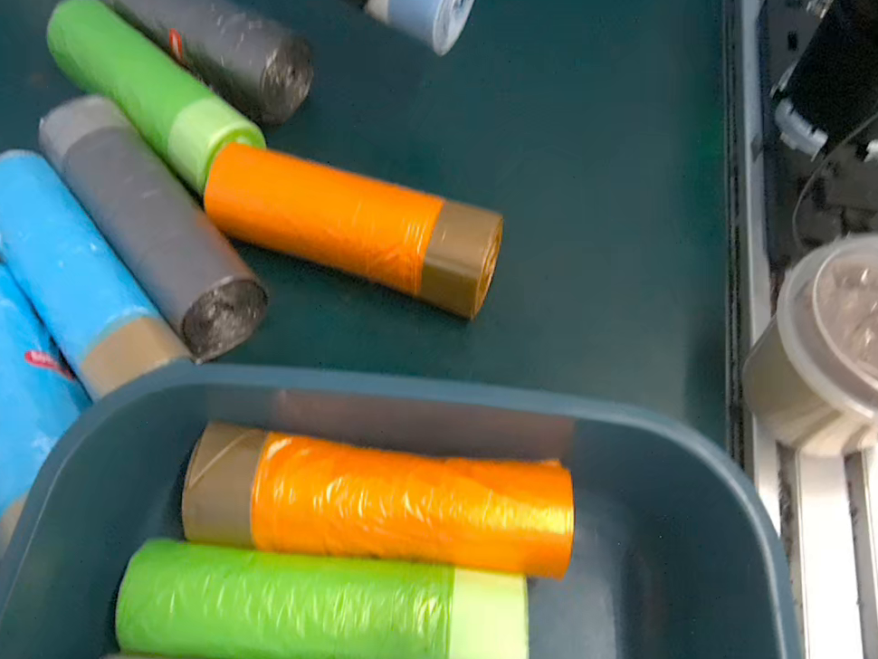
[request] Scanning this photo from bottom to top, which of the orange roll seen at 289,494 or the green roll seen at 319,615 do you reach last?
a. the orange roll
b. the green roll
[reply] a
[request] If the camera pans left, will the orange roll seen at 289,494 drift toward the middle of the frame?
a. no
b. yes
[reply] b
[request] If the camera rolled a half turn around its lens axis, which side of the image would the dark grey roll seen at 234,49 be on, right or left?
a. left
b. right
[reply] b
[request] Treating the image as a 2D array with row 0 at the bottom, is the green roll seen at 319,615 in a lower-numbered row than the dark grey roll seen at 234,49?
a. yes
b. no
[reply] a
